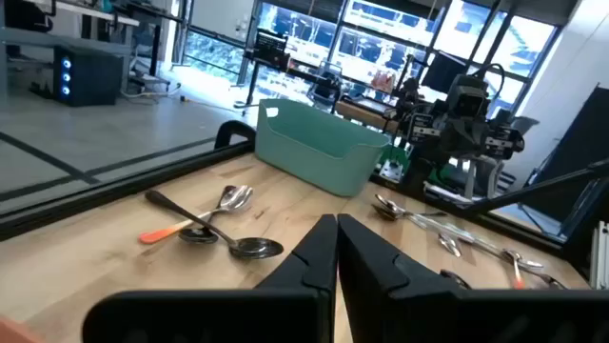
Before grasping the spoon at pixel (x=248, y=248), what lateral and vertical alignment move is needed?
Shift it 7.8cm to the left and 14.3cm down.
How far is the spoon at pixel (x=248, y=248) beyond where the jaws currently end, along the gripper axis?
20.5cm along the approach axis.
